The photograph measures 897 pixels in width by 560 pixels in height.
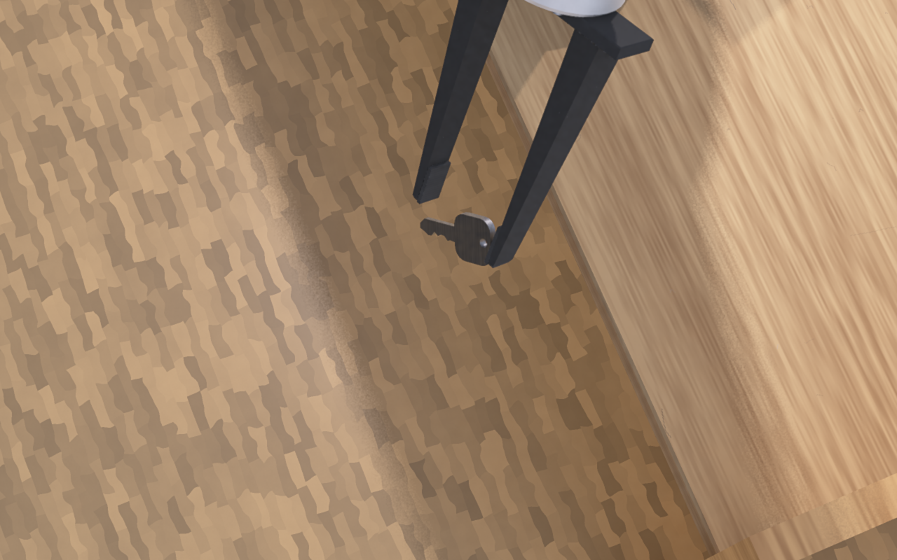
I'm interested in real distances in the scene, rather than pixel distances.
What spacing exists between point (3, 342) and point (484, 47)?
3.831ft

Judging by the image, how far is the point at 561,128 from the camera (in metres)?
0.66

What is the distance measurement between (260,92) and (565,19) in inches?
47.28

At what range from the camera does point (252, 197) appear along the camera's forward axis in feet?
5.83

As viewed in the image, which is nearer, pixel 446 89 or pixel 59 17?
pixel 446 89

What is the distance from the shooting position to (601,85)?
654mm

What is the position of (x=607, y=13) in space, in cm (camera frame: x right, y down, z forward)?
(6.1, -10.2, 63.9)

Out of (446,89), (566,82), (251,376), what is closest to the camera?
(566,82)

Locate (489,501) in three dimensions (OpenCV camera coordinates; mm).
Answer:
(42, 226, 1699)

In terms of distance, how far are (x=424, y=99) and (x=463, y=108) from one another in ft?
3.62

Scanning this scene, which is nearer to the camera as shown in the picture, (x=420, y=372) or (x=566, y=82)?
(x=566, y=82)

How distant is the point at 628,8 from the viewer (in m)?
1.07

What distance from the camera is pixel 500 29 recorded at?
1.07m

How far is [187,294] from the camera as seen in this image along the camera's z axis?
1.75 metres

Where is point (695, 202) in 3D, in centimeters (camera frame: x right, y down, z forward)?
(15.4, -4.8, 104.3)

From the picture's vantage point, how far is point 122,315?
1.75m

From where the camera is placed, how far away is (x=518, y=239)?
705 mm

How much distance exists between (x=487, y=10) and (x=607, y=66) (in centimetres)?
6.0

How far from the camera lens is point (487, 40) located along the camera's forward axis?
0.69m

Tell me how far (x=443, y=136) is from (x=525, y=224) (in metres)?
0.05

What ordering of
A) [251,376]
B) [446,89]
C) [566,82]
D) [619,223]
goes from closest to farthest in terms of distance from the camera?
[566,82]
[446,89]
[619,223]
[251,376]

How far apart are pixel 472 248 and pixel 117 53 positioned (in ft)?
3.88
